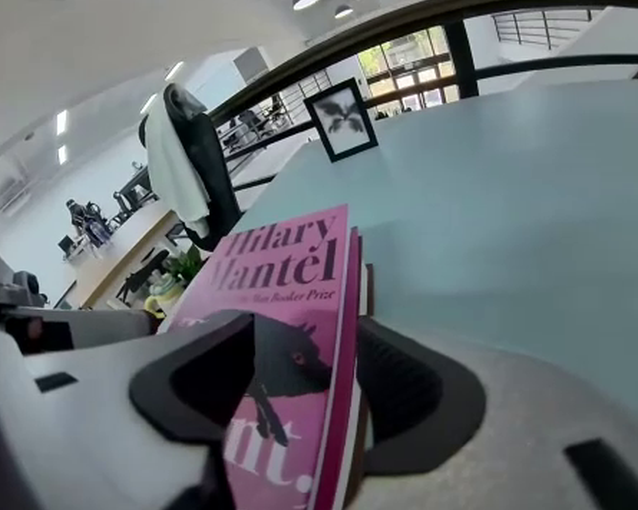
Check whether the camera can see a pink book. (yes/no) yes
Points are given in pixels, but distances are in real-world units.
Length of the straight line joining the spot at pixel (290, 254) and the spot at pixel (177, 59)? 396 cm
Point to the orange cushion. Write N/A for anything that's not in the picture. N/A
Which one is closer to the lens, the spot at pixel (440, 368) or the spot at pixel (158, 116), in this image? the spot at pixel (440, 368)
